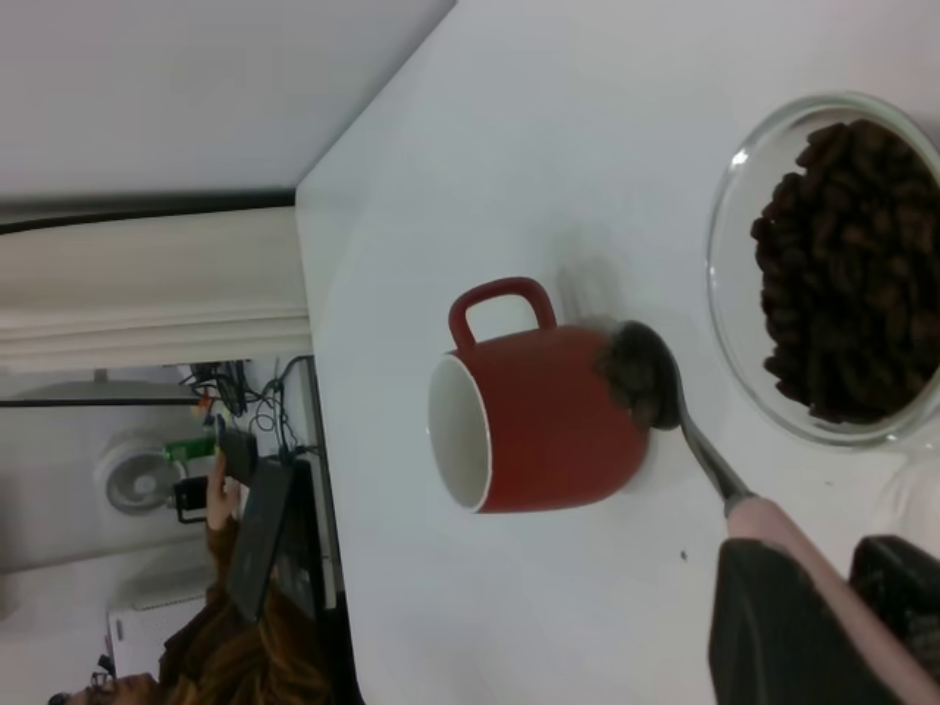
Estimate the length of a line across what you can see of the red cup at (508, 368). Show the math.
Actual size ≈ 12.3 cm
Edge pixels: (477, 288), (563, 507)
Size in the image = √((563 - 477)² + (507 - 288)²) = 235 px
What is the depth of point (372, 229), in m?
0.80
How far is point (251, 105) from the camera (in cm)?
77.0
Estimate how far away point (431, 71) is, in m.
0.63
